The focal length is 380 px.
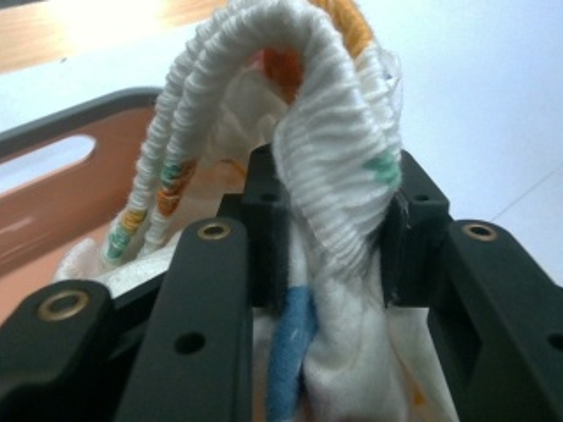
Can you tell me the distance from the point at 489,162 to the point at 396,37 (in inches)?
6.46

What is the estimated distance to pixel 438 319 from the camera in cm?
8.4

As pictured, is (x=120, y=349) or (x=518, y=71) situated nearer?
(x=120, y=349)

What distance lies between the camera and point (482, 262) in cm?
7.0

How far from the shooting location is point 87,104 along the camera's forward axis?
0.203m

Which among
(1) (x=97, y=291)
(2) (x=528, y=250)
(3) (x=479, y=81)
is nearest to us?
(1) (x=97, y=291)

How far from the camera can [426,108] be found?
0.355m

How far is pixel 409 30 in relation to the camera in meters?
0.402

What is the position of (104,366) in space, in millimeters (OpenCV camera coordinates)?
(-29, 26, 64)

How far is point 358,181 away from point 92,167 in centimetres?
19.2

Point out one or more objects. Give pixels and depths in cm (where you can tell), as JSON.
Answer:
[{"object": "brown tray", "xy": [7, 229], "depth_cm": 22.3}, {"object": "bunched white cloth", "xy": [324, 159]}]

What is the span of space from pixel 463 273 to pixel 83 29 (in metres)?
0.390

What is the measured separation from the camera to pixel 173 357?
5.3 centimetres

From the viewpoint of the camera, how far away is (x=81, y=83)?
308 millimetres

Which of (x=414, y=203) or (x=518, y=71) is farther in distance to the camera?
(x=518, y=71)

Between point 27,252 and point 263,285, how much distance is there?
0.686ft

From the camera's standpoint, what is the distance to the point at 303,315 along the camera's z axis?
90 mm

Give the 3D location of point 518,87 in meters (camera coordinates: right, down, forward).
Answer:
(0.253, -0.133, 0.393)
